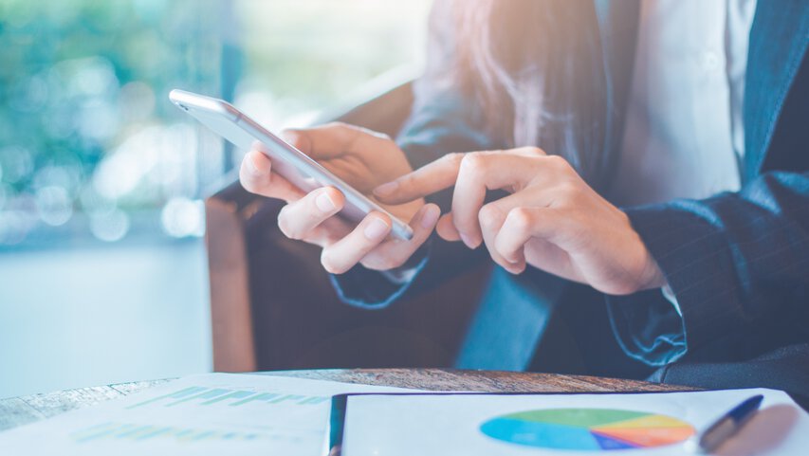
1. Okay, and how long is the white smartphone at pixel <279, 154>?
(A) 0.03 m
(B) 0.07 m
(C) 0.14 m
(C)
2. what is distance of the white smartphone at pixel <279, 154> to the camera
(A) 0.26 m
(B) 1.14 m
(C) 0.55 m
(C)
